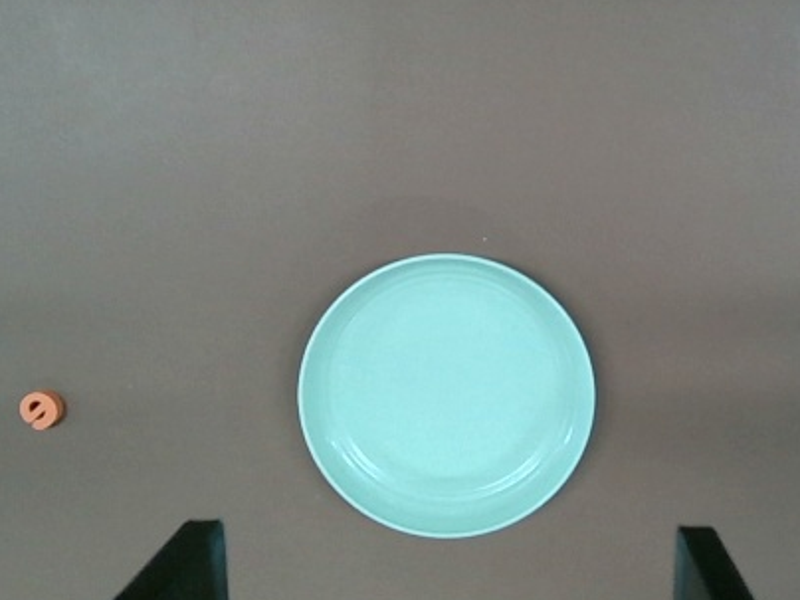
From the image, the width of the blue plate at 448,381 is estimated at 19.8 centimeters.
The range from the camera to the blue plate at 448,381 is 53.3 centimeters.
